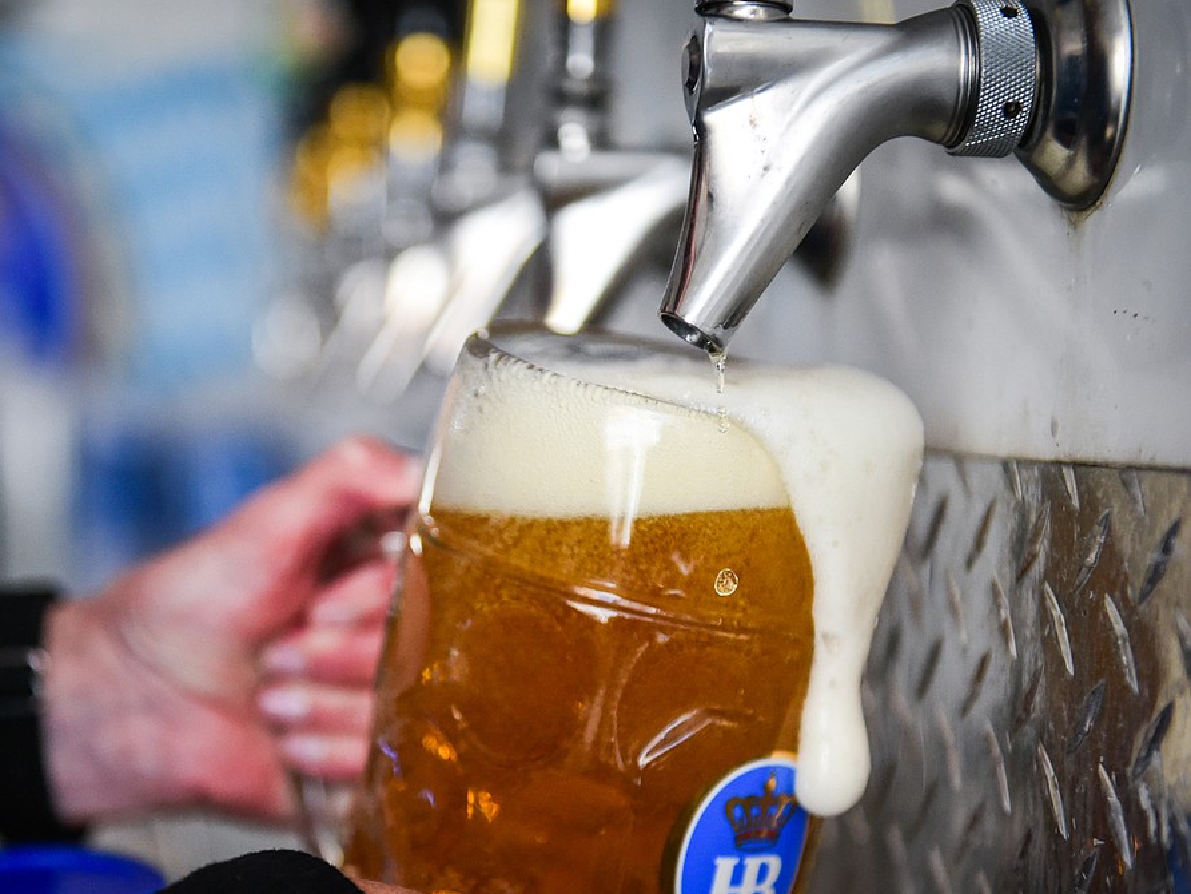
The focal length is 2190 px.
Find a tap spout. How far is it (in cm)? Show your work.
Location: (795, 139)
Edge pixels: (660, 314), (958, 6)
Size in pixels = √((958 − 660)² + (314 − 6)²) = 429 px
Physical size ≈ 10.7 cm
Distance from the camera = focal length × physical size / size in pixels = 2190 × 10.7 / 429 = 54.6 cm
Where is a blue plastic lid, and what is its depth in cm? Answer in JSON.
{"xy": [27, 889], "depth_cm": 70.8}
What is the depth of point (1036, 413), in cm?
61.6
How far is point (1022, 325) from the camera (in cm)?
63.0
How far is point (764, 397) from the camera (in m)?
0.588
